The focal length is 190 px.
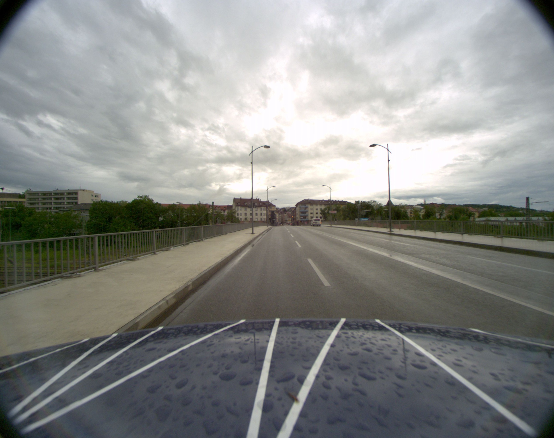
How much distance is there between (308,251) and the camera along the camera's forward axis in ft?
32.1

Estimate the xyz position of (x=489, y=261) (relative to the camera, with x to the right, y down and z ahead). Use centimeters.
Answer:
(770, 146, 709)

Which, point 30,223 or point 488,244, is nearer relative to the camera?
point 488,244

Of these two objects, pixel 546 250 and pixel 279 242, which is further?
pixel 279 242

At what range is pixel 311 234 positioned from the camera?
18.4 meters

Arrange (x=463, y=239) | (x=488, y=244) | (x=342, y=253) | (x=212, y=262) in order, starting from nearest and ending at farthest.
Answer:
1. (x=212, y=262)
2. (x=342, y=253)
3. (x=488, y=244)
4. (x=463, y=239)

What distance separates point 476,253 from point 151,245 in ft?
45.8

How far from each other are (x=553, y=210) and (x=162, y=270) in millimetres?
135249

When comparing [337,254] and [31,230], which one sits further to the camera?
[31,230]

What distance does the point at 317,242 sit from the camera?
13021 millimetres

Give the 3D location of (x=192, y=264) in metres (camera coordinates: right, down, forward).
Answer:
(-2.96, 1.48, 6.75)

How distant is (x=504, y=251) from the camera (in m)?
8.72

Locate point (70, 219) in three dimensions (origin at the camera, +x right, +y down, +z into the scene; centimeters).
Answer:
(-7841, -47, 7338)

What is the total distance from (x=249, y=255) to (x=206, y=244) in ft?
13.1

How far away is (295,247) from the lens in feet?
37.2

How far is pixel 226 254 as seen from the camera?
851 cm

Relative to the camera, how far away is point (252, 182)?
62.4 ft

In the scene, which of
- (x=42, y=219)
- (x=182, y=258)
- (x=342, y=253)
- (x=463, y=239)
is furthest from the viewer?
(x=42, y=219)

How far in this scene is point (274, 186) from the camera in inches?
1633

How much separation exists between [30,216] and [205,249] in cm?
11058

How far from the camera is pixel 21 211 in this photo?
7281 centimetres

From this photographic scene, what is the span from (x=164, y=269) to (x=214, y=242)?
274 inches

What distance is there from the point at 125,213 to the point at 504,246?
99.8 meters
